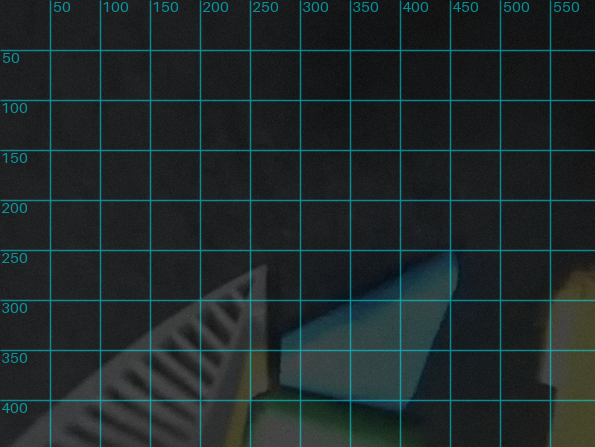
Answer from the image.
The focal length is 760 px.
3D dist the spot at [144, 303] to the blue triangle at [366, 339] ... 0.05 meters
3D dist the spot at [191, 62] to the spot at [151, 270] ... 0.04 meters
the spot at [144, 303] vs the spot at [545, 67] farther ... The spot at [144, 303]
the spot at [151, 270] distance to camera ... 0.16 meters
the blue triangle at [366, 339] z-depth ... 0.15 meters
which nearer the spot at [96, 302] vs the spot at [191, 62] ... The spot at [191, 62]
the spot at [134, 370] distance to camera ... 0.10 meters
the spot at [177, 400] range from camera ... 0.09 meters
